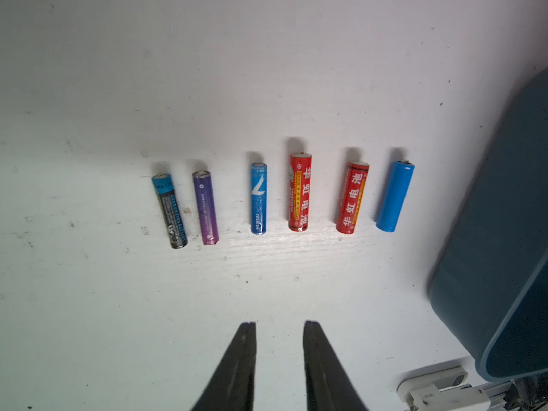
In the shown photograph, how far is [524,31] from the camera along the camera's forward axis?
14.6 centimetres

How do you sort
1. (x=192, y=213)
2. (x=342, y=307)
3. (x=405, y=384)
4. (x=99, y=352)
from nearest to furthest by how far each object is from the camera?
1. (x=192, y=213)
2. (x=99, y=352)
3. (x=342, y=307)
4. (x=405, y=384)

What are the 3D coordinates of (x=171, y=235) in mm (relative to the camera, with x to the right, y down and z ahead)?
(-60, 16, 139)

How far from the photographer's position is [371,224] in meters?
0.18

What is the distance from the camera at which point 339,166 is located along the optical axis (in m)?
0.15

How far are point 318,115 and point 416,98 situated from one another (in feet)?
0.23

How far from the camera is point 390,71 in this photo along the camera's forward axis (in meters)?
0.14

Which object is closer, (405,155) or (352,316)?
(405,155)

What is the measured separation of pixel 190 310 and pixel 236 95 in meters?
0.14

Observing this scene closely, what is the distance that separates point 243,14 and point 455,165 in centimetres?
18.0

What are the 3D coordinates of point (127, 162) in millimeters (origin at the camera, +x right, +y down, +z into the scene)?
(-79, -22, 128)

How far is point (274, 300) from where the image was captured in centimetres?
18.8

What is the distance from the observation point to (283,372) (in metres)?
0.23

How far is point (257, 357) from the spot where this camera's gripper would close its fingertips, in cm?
13.9

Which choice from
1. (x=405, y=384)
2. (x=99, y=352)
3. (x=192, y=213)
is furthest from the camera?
(x=405, y=384)

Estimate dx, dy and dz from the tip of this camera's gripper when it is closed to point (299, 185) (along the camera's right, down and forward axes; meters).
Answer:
(0.012, -0.061, 0.045)

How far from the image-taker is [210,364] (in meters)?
0.20

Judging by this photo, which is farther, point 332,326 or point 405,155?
point 332,326

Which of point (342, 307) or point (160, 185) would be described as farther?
point (342, 307)

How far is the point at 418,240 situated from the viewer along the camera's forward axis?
0.648 ft

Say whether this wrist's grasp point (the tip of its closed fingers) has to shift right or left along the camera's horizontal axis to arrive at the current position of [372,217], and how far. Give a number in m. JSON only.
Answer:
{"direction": "right", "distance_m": 0.073}

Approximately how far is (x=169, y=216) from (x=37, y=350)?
0.13m

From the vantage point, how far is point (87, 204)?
132mm

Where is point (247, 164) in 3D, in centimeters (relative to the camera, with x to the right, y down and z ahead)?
(-1.6, -2.3, 14.2)

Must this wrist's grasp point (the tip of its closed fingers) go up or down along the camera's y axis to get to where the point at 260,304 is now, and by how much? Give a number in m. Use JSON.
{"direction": "down", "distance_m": 0.025}

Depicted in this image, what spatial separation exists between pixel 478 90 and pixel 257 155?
0.16 meters

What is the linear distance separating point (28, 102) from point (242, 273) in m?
0.14
